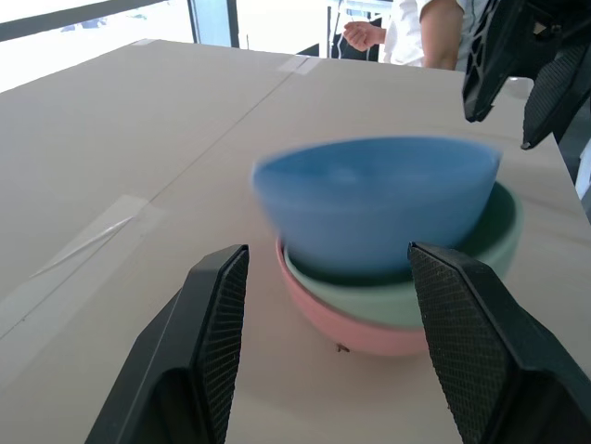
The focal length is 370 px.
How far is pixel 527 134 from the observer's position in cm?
19.3

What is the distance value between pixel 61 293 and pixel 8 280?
0.05 metres

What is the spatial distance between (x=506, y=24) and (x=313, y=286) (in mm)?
160

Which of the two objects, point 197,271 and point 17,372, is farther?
point 17,372

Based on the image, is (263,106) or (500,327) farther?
(263,106)

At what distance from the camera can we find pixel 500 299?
0.07 m

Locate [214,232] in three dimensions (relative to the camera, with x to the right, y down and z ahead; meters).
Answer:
(-0.069, 0.009, 0.313)

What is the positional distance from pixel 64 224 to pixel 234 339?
1.021 ft

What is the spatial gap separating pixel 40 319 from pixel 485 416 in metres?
0.28

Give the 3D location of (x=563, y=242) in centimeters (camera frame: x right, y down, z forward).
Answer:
(22.2, 1.7, 29.8)

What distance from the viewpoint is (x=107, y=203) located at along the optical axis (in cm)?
34.3

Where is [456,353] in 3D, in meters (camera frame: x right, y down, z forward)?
(0.033, 0.027, 0.074)

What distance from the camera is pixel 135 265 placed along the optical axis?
286mm

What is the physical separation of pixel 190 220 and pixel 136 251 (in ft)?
0.17

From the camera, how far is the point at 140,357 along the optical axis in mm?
62

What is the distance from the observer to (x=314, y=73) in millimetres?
622

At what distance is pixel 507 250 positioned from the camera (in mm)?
181

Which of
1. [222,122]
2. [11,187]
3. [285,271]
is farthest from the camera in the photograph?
[222,122]

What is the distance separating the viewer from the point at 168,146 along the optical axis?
1.399 ft

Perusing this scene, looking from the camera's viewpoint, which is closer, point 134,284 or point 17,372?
point 17,372

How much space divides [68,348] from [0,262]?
0.12 meters

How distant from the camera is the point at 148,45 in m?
0.76

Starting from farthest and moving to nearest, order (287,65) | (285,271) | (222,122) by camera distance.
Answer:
1. (287,65)
2. (222,122)
3. (285,271)
